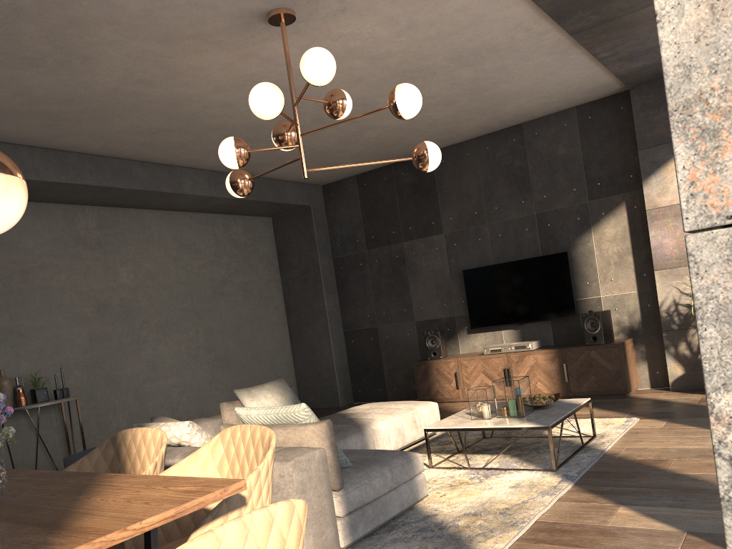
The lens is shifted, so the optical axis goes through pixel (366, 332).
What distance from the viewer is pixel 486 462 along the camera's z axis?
14.8 ft

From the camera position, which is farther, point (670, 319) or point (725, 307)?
point (670, 319)

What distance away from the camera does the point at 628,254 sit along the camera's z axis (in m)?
6.54

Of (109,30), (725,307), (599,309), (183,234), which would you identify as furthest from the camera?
(183,234)

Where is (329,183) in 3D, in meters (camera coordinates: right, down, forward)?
(-0.49, -2.04, 8.65)

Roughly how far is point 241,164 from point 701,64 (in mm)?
3430

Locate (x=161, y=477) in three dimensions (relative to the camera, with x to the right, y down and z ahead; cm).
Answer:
(-63, 45, 194)

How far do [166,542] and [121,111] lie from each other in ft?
12.8

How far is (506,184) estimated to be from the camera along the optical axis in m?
7.21

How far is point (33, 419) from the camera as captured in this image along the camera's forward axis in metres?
5.97

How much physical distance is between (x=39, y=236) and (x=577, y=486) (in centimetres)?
543

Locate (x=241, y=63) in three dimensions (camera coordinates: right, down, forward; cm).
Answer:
(-87, -189, 443)

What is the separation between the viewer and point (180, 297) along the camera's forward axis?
7.50m

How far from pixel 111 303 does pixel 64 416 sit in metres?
1.30

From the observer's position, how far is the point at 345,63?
469 centimetres

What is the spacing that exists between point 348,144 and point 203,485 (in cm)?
569

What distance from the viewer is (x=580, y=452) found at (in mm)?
4378

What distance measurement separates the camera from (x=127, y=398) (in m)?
6.80

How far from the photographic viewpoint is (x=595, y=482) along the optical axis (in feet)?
12.2

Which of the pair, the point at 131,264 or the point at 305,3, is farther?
the point at 131,264

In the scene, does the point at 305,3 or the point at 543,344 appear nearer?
the point at 305,3

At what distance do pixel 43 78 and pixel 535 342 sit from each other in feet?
16.7

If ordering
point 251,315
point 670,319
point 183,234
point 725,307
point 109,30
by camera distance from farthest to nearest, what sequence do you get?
point 251,315, point 183,234, point 670,319, point 109,30, point 725,307
